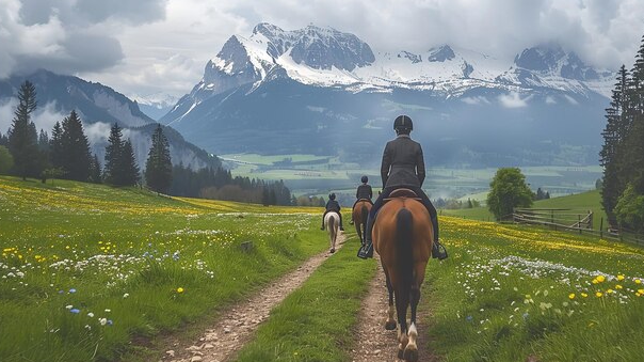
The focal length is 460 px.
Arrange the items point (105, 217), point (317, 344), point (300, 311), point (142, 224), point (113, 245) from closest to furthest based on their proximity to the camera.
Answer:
point (317, 344) < point (300, 311) < point (113, 245) < point (142, 224) < point (105, 217)

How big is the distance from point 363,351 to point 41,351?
18.1 ft

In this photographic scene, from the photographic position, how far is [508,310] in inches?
378

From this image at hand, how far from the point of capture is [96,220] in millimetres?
43087

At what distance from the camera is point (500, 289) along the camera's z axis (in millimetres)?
10862

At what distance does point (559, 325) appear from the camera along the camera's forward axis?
6.84 meters

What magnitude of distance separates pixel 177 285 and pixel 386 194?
5747mm

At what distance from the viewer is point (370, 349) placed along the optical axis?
915 centimetres

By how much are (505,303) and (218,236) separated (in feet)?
48.9

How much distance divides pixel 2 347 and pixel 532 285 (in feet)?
34.5

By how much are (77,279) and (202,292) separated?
3051 millimetres

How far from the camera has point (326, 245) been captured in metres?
29.8

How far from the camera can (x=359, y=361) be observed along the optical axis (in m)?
8.50

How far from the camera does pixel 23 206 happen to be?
5237cm

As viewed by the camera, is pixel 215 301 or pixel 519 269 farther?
pixel 519 269

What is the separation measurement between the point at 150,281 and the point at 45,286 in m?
2.32

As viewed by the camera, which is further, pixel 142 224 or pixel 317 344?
pixel 142 224

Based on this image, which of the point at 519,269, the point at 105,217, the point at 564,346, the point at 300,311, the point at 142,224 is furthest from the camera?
the point at 105,217

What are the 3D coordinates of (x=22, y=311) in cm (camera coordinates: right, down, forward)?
(-534, 232, 812)

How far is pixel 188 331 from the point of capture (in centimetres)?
966

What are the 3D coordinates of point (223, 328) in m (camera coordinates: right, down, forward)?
(-2.19, 3.27, 10.16)

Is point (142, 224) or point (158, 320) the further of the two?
point (142, 224)

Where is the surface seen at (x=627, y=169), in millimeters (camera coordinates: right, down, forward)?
(47871, -1831, 71894)
